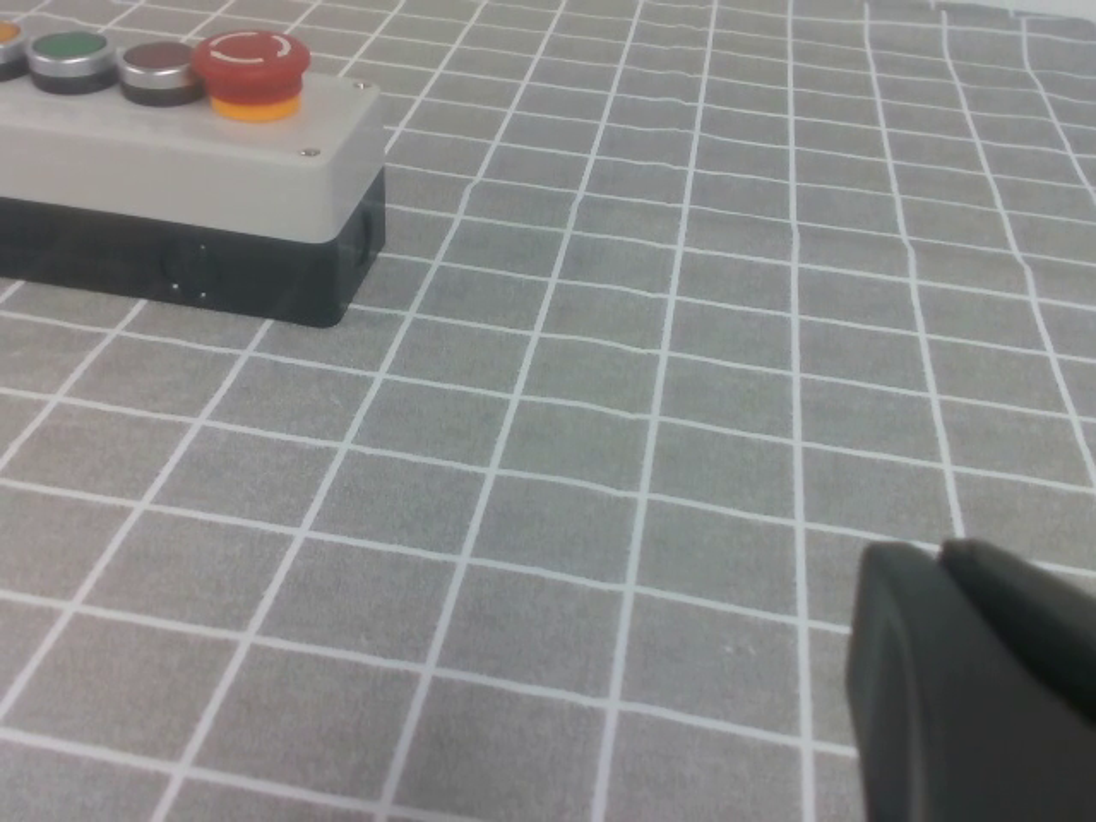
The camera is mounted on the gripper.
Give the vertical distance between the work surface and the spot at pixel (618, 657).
About 0 mm.
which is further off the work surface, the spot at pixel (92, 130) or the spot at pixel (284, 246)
The spot at pixel (92, 130).
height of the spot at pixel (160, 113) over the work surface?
About 68 mm.
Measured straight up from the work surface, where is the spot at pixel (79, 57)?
About 79 mm.
